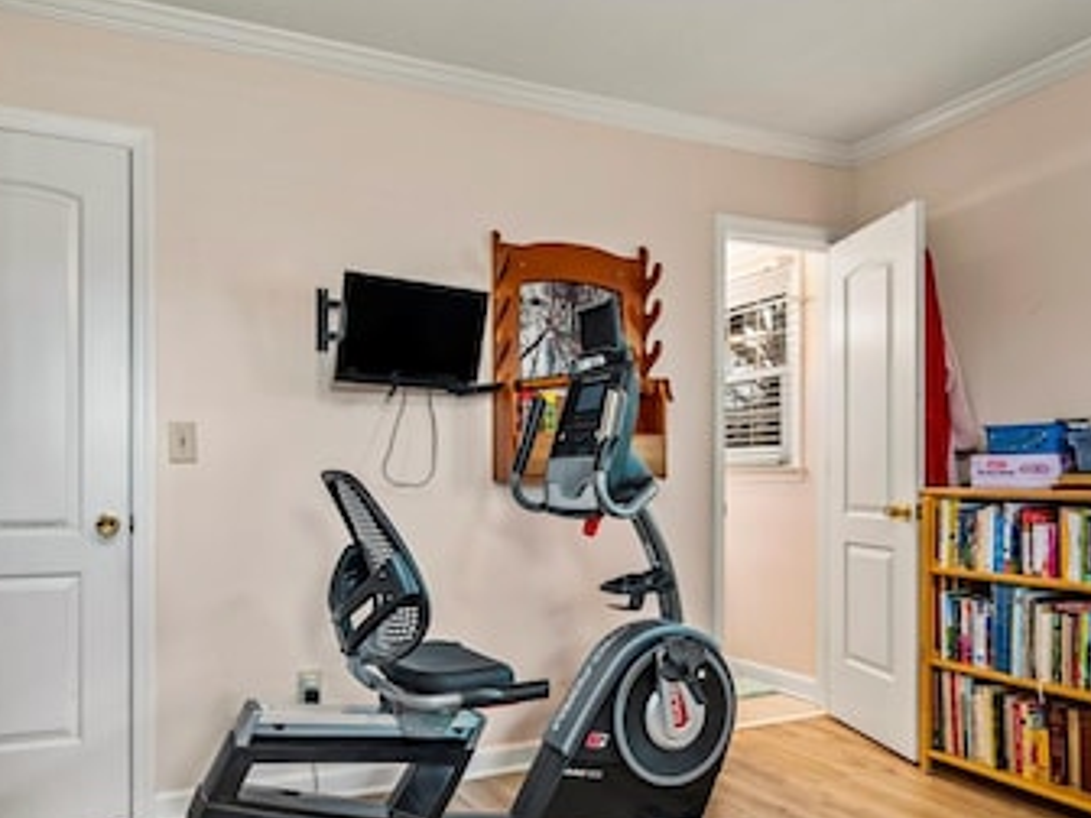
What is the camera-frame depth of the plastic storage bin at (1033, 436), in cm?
296.1
